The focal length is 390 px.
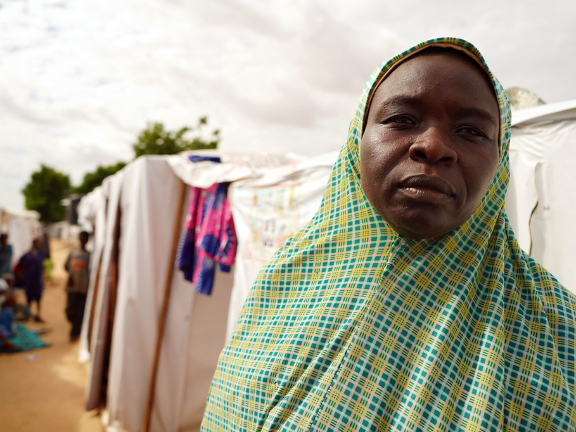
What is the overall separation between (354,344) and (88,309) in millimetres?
6459

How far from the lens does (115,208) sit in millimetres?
4790

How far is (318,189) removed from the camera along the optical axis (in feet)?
7.31

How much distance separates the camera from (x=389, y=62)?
3.05ft

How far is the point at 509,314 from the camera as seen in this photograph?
85 cm

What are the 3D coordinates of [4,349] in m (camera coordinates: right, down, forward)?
(-4.88, 2.30, 6.75)

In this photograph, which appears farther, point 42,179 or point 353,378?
point 42,179

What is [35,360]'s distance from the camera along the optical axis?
6423 millimetres

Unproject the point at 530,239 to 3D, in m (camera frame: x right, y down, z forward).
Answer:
(0.92, 0.09, 1.48)

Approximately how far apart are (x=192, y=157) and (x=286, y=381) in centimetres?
332

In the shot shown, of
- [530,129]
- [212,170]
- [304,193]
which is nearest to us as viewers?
[530,129]

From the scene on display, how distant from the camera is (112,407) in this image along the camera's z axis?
399cm

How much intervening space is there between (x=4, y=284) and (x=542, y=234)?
358 inches

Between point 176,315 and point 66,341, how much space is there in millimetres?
5102

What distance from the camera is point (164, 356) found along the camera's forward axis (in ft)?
13.0

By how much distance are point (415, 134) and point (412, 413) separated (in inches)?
22.2

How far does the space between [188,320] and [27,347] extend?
5.02 meters

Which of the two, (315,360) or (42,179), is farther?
(42,179)

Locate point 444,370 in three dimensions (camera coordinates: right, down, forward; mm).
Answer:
(321, 318, 801)

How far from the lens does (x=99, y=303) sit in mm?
4826

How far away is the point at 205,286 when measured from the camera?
321 centimetres

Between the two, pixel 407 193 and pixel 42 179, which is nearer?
pixel 407 193

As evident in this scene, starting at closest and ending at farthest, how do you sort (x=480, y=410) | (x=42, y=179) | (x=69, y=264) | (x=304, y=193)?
1. (x=480, y=410)
2. (x=304, y=193)
3. (x=69, y=264)
4. (x=42, y=179)
